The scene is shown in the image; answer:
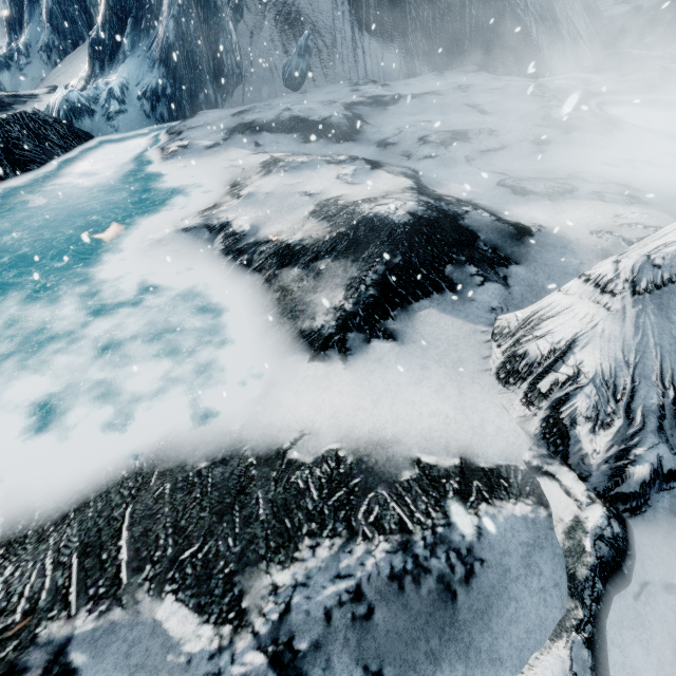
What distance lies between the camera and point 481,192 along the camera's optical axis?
7395 millimetres

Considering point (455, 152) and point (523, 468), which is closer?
point (523, 468)

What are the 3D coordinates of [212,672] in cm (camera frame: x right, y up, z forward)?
(-76, -204, 206)

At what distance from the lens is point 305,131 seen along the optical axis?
1096cm

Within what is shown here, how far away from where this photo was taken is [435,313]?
184 inches

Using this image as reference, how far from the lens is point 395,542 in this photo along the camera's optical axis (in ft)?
8.74

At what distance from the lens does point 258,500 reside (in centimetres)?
298

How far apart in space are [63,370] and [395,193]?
6161mm

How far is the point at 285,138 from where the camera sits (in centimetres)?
1086

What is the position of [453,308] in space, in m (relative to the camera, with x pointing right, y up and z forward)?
(1.61, 0.40, 4.69)

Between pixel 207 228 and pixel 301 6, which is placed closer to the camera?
pixel 207 228

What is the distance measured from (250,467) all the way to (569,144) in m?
11.9

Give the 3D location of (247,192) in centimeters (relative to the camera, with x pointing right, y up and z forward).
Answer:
(-210, 338, 786)

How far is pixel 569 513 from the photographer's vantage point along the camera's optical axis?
9.33 feet

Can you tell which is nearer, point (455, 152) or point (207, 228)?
point (207, 228)

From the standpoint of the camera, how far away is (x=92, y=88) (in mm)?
13992

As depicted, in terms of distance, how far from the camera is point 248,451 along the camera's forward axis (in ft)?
11.4

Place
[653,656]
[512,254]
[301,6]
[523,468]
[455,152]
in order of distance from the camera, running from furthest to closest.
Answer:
1. [301,6]
2. [455,152]
3. [512,254]
4. [523,468]
5. [653,656]

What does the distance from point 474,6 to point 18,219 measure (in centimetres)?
2132

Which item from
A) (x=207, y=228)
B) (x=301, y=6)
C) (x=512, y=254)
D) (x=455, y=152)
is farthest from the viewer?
(x=301, y=6)

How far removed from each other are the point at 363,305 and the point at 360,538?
2.87m

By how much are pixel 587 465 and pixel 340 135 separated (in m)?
11.1

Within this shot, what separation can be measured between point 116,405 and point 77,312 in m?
2.49
